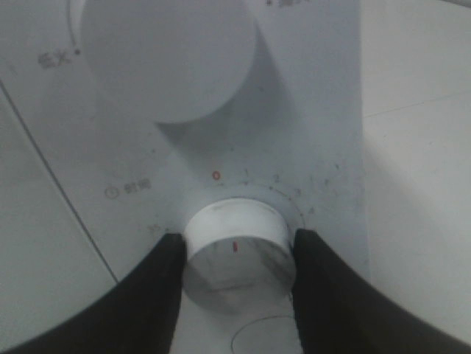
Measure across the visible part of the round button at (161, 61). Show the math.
Physical size ~ 3.6 cm
Endpoints: (86, 61), (252, 61)
Size in the image = 252 - 86 = 166 px
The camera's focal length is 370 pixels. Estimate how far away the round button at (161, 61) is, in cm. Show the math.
Distance = focal length * physical size / size in the image = 370 * 3.6 / 166 = 8.0 cm
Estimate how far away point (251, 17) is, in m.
0.08
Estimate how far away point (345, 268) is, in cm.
9.3
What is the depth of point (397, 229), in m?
0.26
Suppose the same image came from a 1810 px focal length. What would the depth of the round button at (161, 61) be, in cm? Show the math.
Distance = focal length * physical size / size in the image = 1810 * 3.6 / 166 = 39.3 cm
